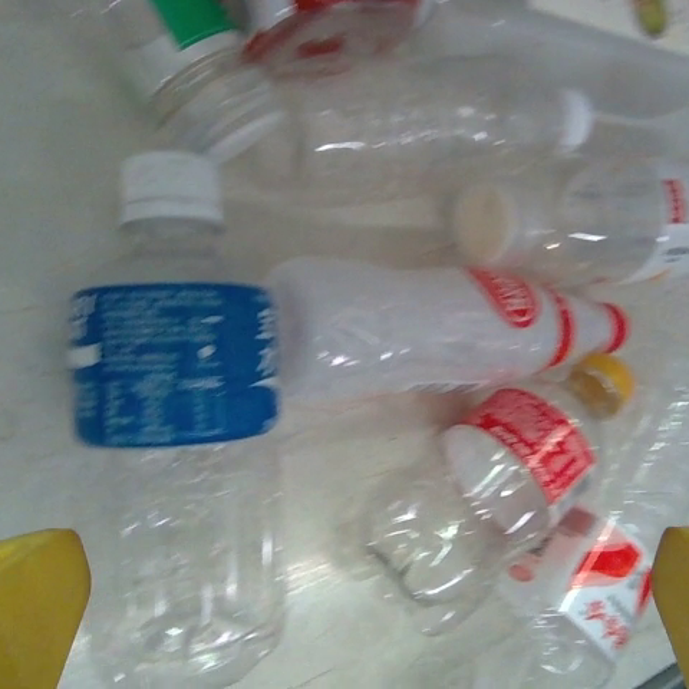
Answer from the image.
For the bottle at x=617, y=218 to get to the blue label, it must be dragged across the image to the left.
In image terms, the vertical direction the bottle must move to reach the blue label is down.
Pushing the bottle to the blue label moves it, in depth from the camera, closer
